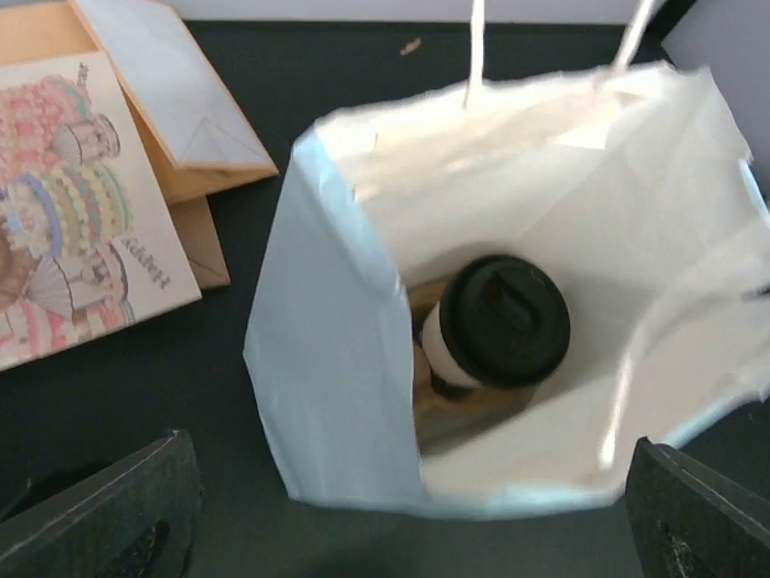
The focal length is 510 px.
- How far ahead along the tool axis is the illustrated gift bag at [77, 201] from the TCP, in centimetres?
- Roughly 27.0 centimetres ahead of the tips.
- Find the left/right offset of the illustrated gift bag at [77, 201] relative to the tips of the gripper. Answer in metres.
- For the illustrated gift bag at [77, 201]: 0.240 metres left.
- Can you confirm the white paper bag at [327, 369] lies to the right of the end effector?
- No
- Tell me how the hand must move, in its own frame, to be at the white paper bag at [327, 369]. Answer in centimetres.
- In the end effector's own frame, reaching the white paper bag at [327, 369] takes a move of 3.5 centimetres left, 4.1 centimetres down and 9.3 centimetres forward.
